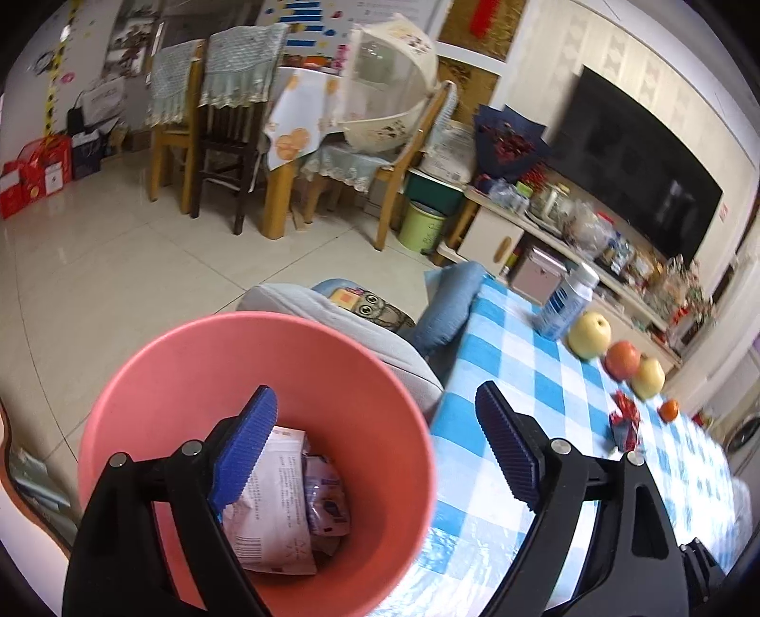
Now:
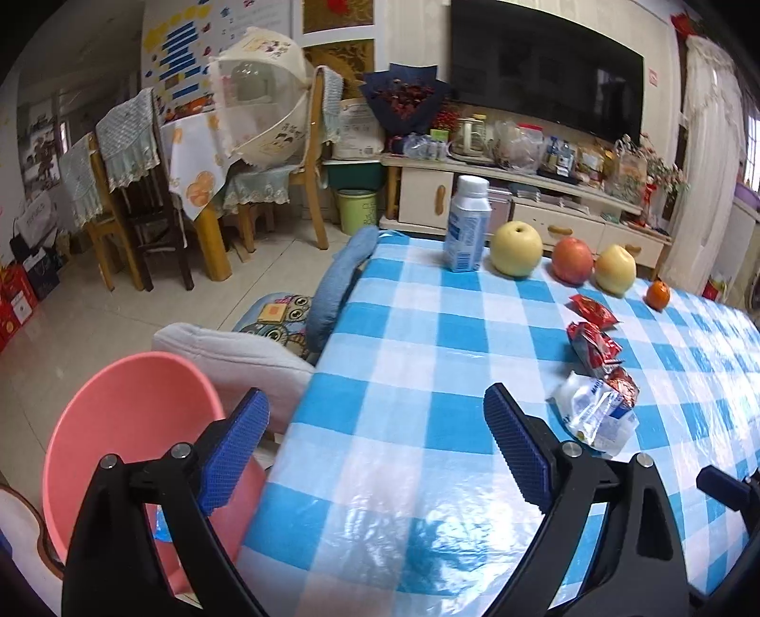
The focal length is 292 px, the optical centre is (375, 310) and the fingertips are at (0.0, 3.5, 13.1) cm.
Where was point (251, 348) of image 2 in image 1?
[396, 349]
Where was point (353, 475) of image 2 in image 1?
[482, 492]
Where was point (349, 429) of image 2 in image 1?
[479, 451]
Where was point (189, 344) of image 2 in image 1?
[317, 318]
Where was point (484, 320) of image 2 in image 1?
[562, 388]
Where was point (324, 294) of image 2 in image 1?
[446, 316]
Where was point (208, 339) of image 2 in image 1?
[346, 321]
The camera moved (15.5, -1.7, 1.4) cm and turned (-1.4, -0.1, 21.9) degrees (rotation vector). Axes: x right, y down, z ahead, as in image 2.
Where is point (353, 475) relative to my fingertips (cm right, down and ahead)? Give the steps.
In image 1: (482, 492)
Lens distortion: too large to triangulate
Estimated depth ≈ 18.6 cm
Right of the camera ≈ -1.6 cm
Down from the camera ≈ 11.9 cm
Offset = (right, down, depth) - fingertips = (-1.6, 11.9, 18.6) - (0.0, 3.5, 13.1) = (-1.6, 8.4, 5.5) cm
Would closing now pinch that exact spot? no
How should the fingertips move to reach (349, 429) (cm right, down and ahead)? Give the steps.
In image 1: (479, 451)
Lens distortion: too large to triangulate
Estimated depth ≈ 21.7 cm
Right of the camera ≈ -2.1 cm
Down from the camera ≈ 9.4 cm
Offset = (right, down, depth) - fingertips = (-2.1, 9.4, 21.7) - (0.0, 3.5, 13.1) = (-2.1, 5.9, 8.6) cm
Would closing now pinch that exact spot? no
